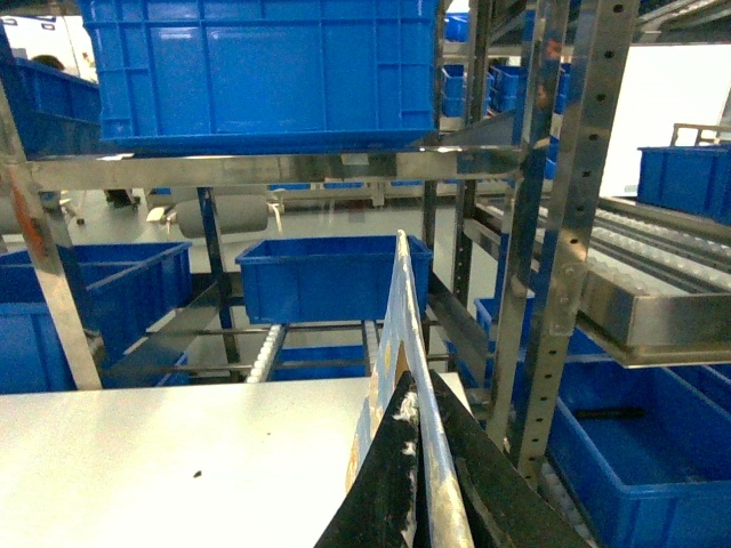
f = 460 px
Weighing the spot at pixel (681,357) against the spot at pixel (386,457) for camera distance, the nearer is the spot at pixel (386,457).
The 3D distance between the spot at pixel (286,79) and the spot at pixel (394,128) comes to 13.8 centimeters.
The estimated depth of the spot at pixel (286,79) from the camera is 53.1 centimeters.
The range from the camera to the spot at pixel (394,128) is 55.4 centimeters.
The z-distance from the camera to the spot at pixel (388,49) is 53.2 centimeters.
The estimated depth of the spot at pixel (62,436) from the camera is 60.0 centimeters.
